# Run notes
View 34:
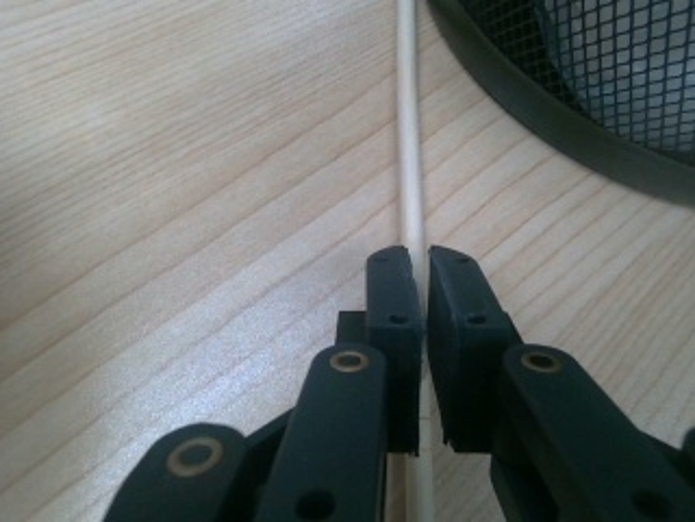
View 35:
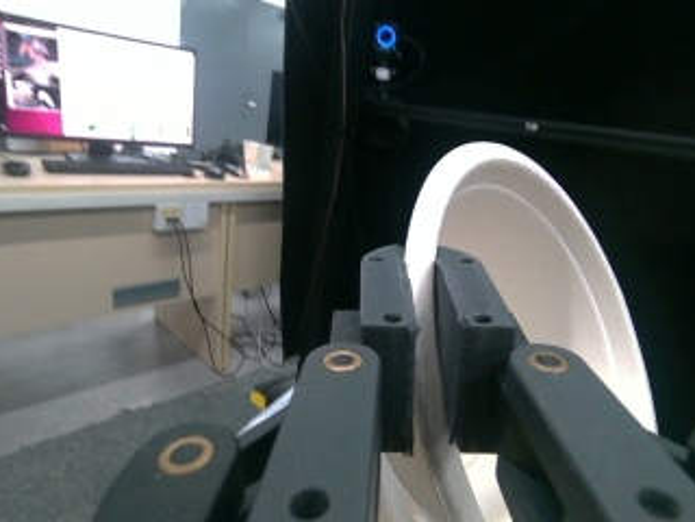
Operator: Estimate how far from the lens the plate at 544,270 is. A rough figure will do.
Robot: 209 millimeters
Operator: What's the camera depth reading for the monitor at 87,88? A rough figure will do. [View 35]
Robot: 1585 millimeters
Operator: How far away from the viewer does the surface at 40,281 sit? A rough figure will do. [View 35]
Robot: 1343 millimeters
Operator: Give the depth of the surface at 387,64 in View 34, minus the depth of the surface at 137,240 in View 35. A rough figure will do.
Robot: -1345 millimeters
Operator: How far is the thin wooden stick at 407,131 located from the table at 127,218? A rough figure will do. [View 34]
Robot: 77 millimeters
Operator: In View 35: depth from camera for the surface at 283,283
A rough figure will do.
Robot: 1620 millimeters
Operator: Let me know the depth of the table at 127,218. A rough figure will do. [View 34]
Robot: 122 millimeters
